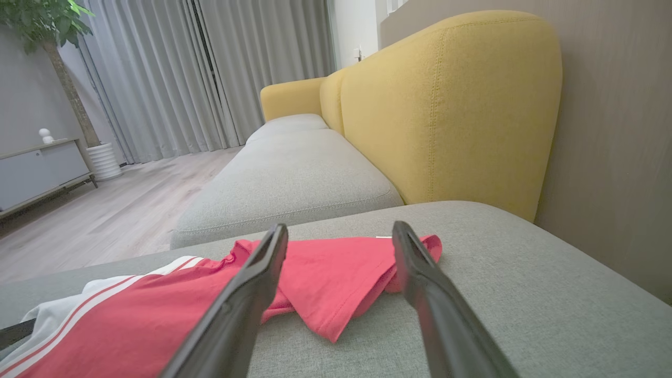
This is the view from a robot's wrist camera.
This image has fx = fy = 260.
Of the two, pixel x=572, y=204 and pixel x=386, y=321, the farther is pixel x=572, y=204.
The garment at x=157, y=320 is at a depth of 21.2 cm.
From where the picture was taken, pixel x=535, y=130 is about 52.4 cm away.
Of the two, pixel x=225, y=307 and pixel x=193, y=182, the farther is pixel x=193, y=182.
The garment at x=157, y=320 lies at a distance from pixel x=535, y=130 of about 69.1 cm.
